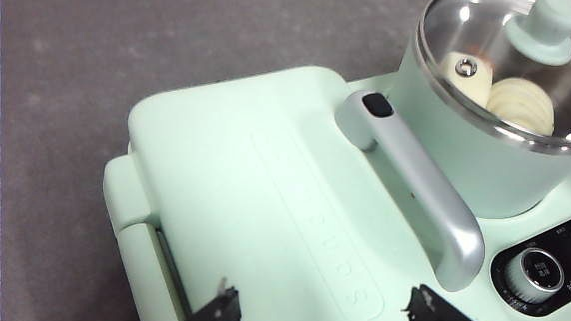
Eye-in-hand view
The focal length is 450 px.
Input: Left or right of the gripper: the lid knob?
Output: right
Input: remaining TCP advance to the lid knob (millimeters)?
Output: 207
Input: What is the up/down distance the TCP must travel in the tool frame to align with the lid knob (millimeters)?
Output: up by 63
